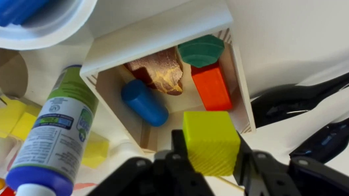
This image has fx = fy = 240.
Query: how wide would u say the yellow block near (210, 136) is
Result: Close to 3.2cm.
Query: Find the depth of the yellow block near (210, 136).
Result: Around 14.4cm.
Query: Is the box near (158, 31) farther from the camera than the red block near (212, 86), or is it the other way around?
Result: The red block is the more distant one.
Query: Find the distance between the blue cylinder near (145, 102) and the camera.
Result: Somewhere near 24.5cm.
